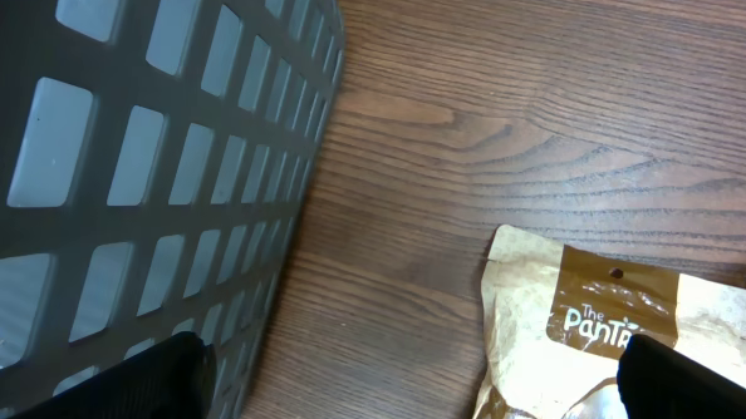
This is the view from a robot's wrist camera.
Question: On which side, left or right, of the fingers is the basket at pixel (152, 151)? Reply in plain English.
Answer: With respect to the fingers, the basket at pixel (152, 151) is located on the left.

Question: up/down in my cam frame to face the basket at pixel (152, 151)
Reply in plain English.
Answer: To point straight at the basket at pixel (152, 151), the robot's hand shifts in its camera picture up.

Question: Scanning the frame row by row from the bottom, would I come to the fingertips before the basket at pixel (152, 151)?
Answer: Yes.

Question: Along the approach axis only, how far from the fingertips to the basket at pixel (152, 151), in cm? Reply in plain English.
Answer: Along where the gripper points, the separation between its tips and the basket at pixel (152, 151) is 3.9 centimetres.

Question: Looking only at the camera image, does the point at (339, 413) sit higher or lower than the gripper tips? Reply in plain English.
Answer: The point at (339, 413) is lower in the camera image.

